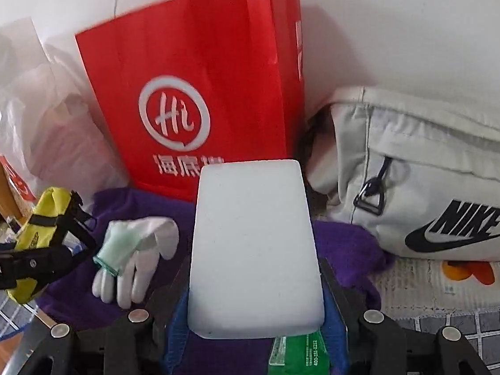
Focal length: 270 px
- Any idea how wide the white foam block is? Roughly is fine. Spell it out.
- Fifty-two millimetres
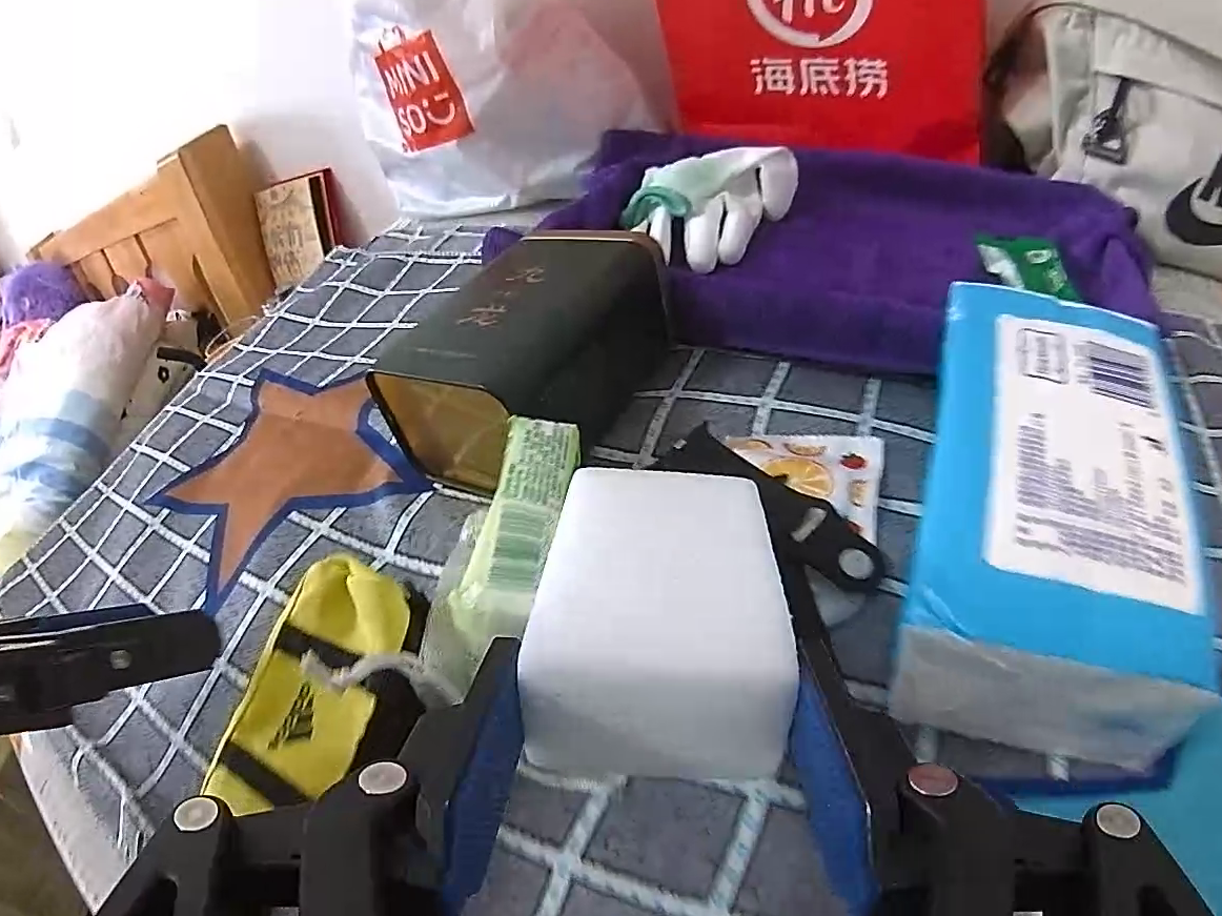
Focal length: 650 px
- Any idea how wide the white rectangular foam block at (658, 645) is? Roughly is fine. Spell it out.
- Forty-eight millimetres
